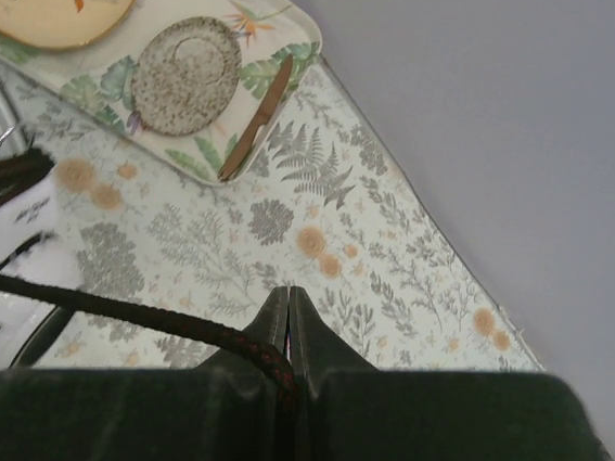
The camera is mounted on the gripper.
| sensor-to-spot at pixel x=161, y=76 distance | 0.516 meters |
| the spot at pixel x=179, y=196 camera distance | 0.504 meters |
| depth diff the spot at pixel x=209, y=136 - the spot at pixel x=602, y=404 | -0.086 meters |
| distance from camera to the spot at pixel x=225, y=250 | 0.510 meters |
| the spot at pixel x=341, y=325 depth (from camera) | 0.544 meters |
